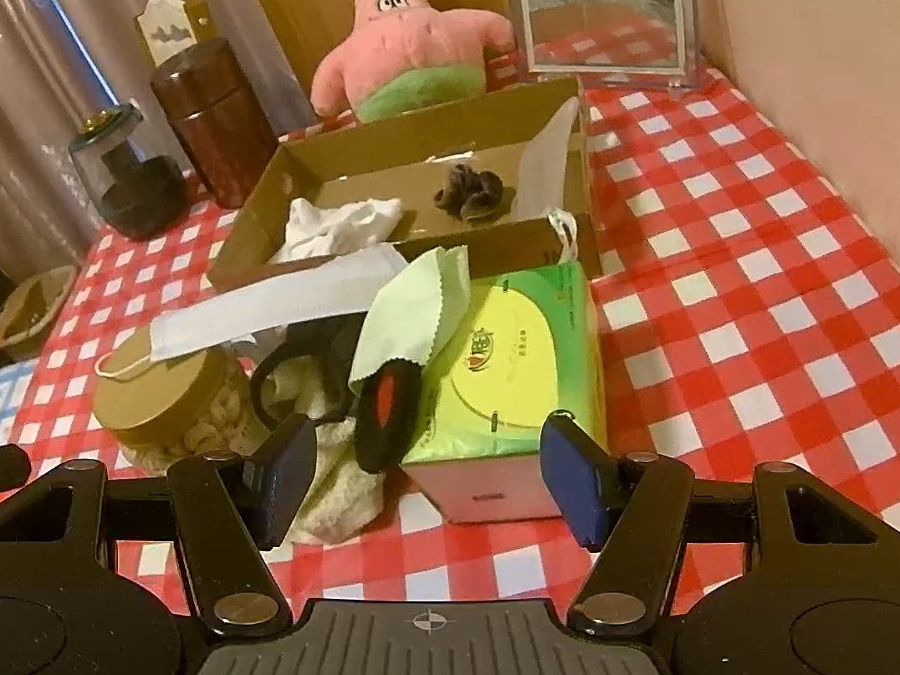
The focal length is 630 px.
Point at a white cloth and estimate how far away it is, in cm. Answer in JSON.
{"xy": [353, 226], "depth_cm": 55.1}
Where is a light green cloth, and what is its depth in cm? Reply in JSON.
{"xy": [413, 317], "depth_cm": 34.8}
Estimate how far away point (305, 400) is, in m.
0.39
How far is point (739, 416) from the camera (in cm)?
34.0
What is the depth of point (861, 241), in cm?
39.0
